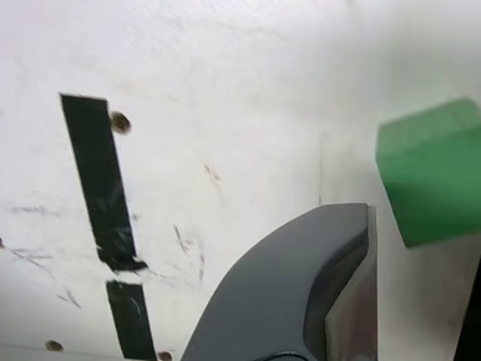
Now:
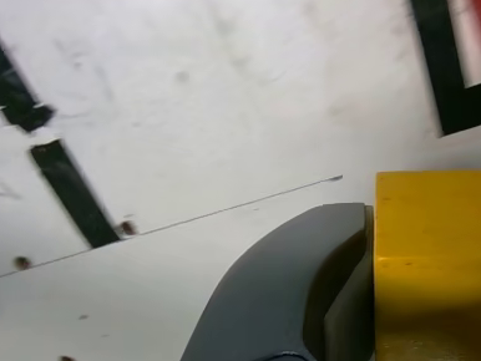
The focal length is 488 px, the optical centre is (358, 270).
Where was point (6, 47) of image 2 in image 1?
[129, 214]
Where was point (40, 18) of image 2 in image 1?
[171, 209]
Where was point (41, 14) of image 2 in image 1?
[173, 207]
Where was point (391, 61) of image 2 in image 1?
[434, 337]
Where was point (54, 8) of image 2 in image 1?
[187, 208]
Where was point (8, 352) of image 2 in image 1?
out of view
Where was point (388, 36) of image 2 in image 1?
[439, 323]
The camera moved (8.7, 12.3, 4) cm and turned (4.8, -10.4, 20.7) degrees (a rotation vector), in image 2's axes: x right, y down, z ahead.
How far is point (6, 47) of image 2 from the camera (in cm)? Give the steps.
Match in image 1: (129, 214)
Lens distortion: small
Corrected for the turn = (129, 214) rotated by (-4.8, 10.4, -20.7) degrees = (230, 320)
Parallax in y = 320 - 47 = 273 px
Pixels from centre = 320 - 270 = 50 px
Depth = (focal length * move down - pixels from centre * move ahead) / parallax = (488 * 12.3 - 50 * 4) / 273 = (6002.4 - 200) / 273 = 5802.4 / 273 = 21.3 cm
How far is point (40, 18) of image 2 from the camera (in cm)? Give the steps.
Match in image 1: (171, 209)
Lens distortion: small
Corrected for the turn = (171, 209) rotated by (-4.8, 10.4, -20.7) degrees = (264, 302)
Parallax in y = 302 - 18 = 284 px
Pixels from centre = 302 - 270 = 32 px
Depth = (focal length * move down - pixels from centre * move ahead) / parallax = (488 * 12.3 - 32 * 4) / 284 = (6002.4 - 128) / 284 = 5874.4 / 284 = 20.7 cm
